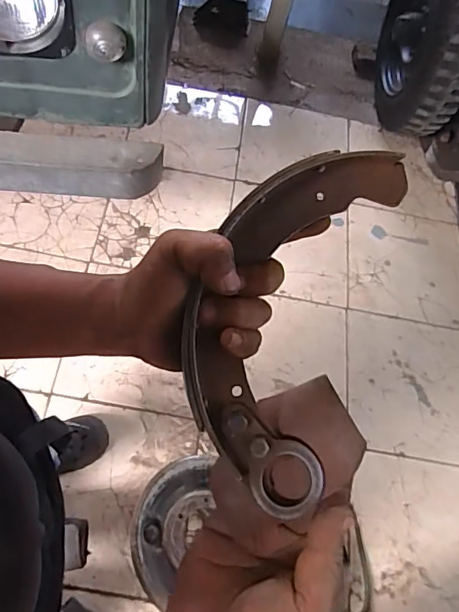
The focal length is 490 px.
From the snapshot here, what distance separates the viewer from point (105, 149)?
903 millimetres

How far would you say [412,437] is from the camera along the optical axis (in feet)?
4.752

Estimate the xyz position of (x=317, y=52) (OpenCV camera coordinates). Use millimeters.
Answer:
(369, -1086, 1987)

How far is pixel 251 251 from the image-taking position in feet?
1.017

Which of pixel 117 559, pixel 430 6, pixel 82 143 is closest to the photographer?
pixel 82 143

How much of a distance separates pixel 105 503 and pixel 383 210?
50.17 inches

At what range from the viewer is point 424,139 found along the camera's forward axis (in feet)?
6.002

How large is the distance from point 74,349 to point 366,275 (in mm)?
1414

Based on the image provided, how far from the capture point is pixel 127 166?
0.927 meters

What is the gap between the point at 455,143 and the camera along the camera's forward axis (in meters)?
1.825

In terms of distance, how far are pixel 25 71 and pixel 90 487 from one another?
980mm

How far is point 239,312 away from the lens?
0.980ft

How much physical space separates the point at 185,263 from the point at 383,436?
1.283 meters

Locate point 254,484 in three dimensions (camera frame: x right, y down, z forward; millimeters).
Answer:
(13, 103, 308)

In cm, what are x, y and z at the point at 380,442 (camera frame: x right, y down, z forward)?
(39.7, 35.3, 141.3)

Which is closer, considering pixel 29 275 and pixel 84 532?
pixel 29 275

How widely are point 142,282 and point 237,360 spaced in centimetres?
7.7

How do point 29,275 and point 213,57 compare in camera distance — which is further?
point 213,57

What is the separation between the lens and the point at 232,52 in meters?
2.064

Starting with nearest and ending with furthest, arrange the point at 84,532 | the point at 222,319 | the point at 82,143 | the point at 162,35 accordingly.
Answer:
the point at 222,319 < the point at 162,35 < the point at 82,143 < the point at 84,532

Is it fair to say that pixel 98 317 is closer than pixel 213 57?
Yes

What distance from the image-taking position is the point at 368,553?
4.369ft

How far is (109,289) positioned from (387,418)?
1.289 meters
